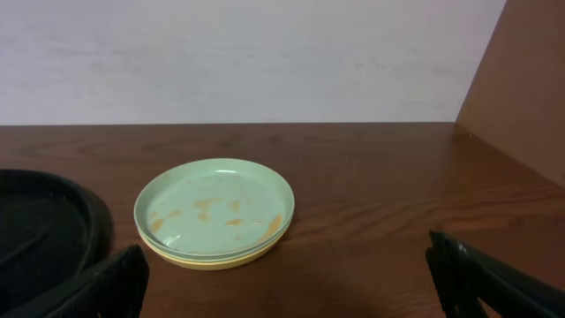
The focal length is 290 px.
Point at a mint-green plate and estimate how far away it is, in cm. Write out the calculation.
Location: (214, 208)
Endpoints: (134, 210), (292, 210)
Apparent size = 292 - 134 = 158 px
True size ≈ 18.0 cm
Distance = focal length × true size / apparent size = 290 × 18.0 / 158 = 33.0 cm
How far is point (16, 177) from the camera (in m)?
0.376
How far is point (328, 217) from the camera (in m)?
0.371
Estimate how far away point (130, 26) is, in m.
0.493
